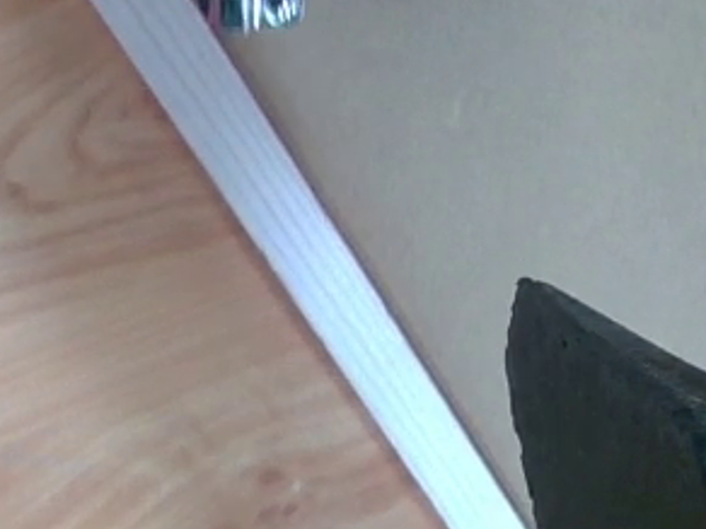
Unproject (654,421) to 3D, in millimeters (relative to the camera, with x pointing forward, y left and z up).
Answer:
(106, -28, -15)

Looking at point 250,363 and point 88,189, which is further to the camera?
point 250,363

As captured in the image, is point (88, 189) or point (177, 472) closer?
point (88, 189)

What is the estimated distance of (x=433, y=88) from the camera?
21.0 cm

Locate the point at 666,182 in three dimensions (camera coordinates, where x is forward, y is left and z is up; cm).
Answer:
(23.3, -6.6, 1.8)

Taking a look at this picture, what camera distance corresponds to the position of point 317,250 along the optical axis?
0.220m

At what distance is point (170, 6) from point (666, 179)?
4.43 inches

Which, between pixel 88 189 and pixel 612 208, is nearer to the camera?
pixel 88 189

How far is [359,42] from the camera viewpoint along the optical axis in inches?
7.95

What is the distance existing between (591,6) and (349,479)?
0.121 metres

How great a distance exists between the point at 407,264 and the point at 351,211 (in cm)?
1.8

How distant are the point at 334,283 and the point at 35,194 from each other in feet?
0.215

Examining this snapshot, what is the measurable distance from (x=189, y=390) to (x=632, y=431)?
137 millimetres

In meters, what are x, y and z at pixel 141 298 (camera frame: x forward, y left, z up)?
(0.217, 0.045, -0.007)

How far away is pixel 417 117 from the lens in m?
0.212

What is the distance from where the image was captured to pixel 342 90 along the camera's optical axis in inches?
8.12

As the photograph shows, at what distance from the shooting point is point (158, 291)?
21.7 centimetres

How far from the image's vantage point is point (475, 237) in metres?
0.228

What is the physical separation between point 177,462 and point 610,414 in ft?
0.470

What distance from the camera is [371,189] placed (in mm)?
218

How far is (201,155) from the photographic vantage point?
0.673 feet
